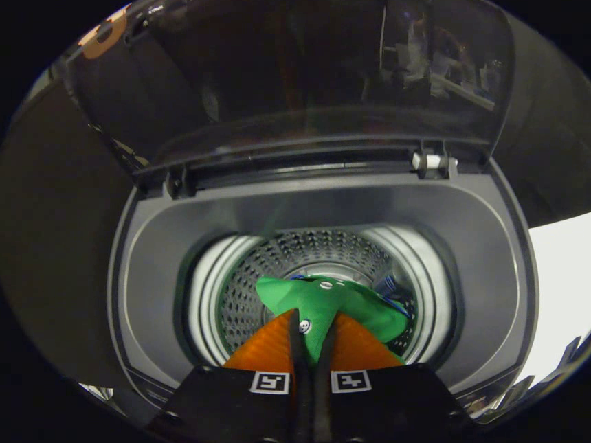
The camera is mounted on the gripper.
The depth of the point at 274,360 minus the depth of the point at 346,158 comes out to -12.6 cm.
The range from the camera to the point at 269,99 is 16.0 cm.
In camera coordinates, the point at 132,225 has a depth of 20.3 cm.
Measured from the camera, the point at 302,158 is 21.1 cm away.
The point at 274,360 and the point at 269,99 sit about 20.6 cm from each other.
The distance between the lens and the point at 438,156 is 18.7 cm.
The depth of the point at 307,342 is 10.0 cm.
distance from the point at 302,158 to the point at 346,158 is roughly 4.3 cm
